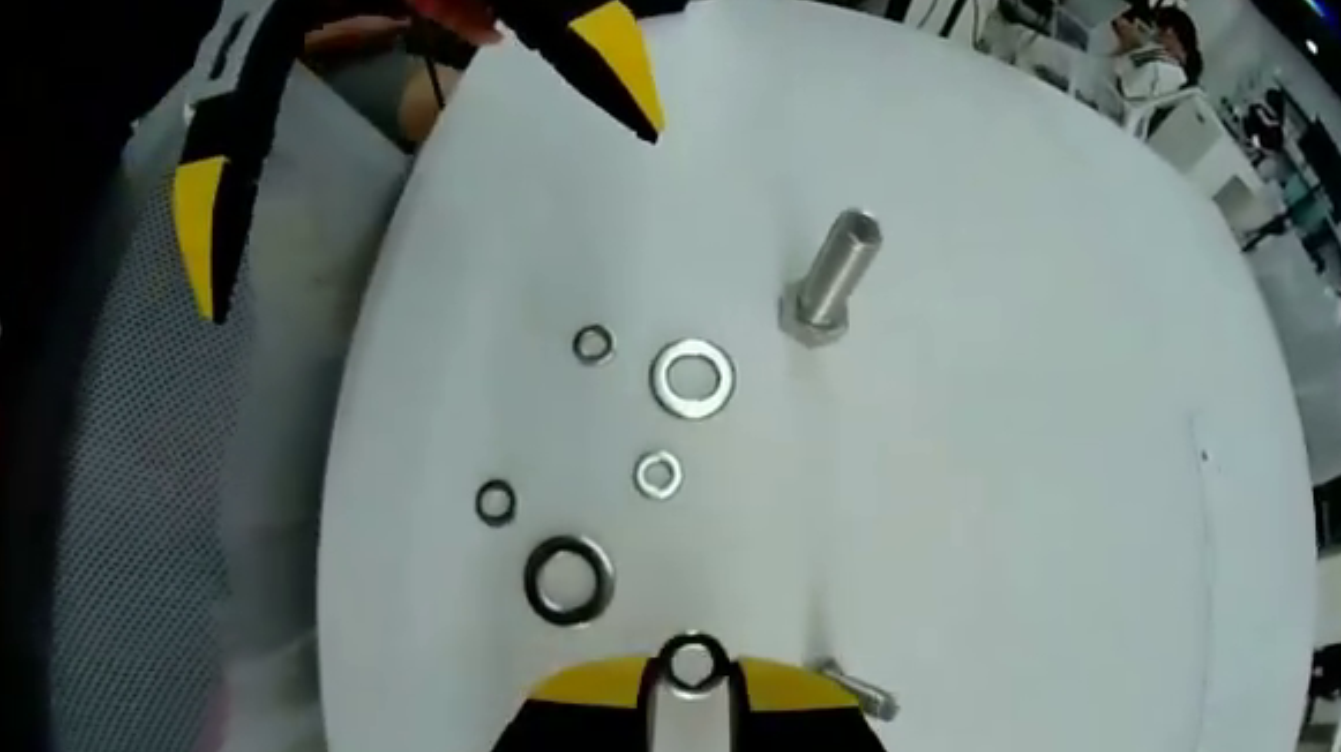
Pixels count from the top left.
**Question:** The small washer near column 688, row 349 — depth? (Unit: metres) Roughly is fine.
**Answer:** Around 0.21 metres.

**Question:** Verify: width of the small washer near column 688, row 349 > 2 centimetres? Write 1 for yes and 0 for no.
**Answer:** 1

